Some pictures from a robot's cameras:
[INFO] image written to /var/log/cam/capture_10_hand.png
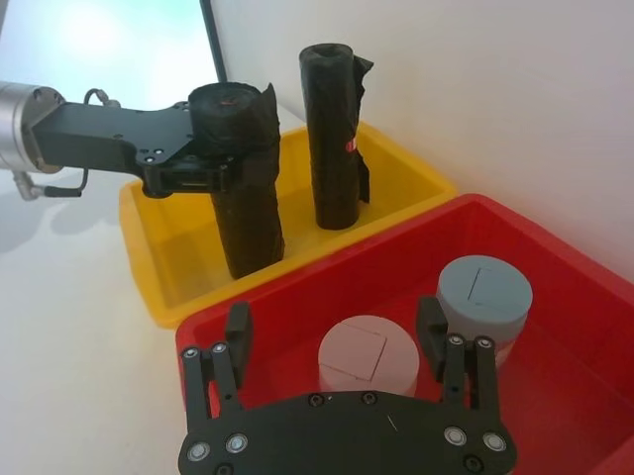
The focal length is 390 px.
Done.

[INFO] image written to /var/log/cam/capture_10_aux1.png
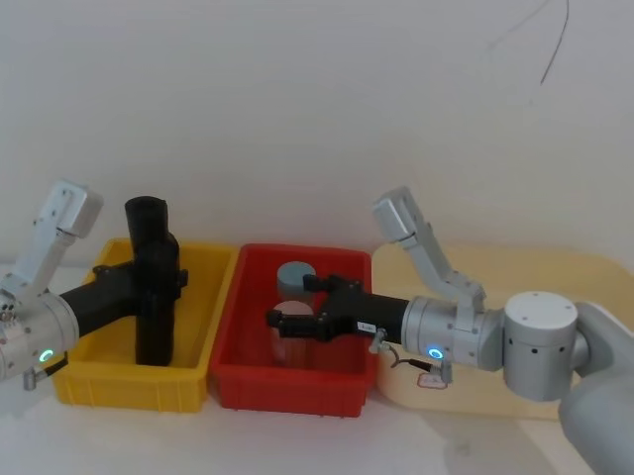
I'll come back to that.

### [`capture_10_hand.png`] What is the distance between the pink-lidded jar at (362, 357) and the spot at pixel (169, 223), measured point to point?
10.5 inches.

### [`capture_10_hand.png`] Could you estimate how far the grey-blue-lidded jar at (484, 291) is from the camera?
8.2 inches.

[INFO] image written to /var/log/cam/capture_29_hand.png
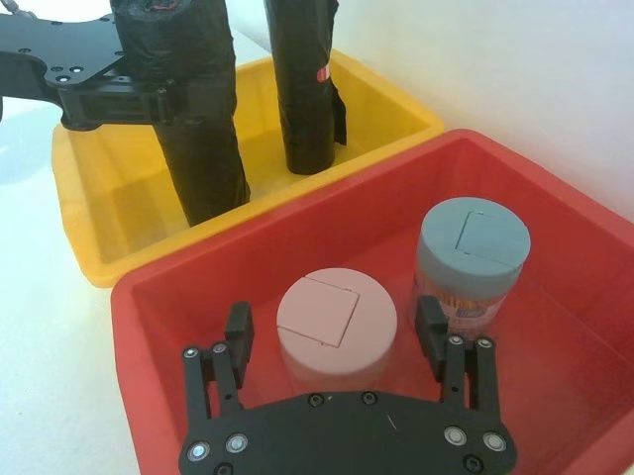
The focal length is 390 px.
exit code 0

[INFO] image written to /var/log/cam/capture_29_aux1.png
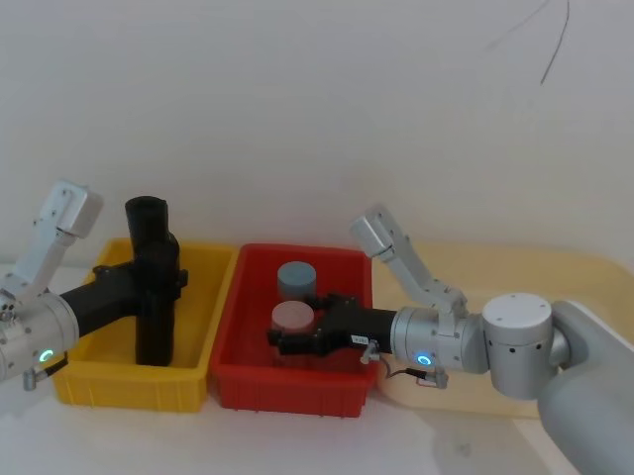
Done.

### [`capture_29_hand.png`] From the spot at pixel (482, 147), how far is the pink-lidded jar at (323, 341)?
6.6 inches.

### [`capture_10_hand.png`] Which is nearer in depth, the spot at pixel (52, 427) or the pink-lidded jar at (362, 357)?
The pink-lidded jar at (362, 357).

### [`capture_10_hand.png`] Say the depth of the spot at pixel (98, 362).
11.8 inches.

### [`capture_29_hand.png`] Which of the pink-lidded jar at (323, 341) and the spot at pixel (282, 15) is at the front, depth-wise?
The pink-lidded jar at (323, 341).

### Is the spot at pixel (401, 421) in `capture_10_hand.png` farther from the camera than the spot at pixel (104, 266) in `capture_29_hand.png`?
No.

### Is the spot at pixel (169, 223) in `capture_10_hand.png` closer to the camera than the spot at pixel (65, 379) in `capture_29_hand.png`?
No.

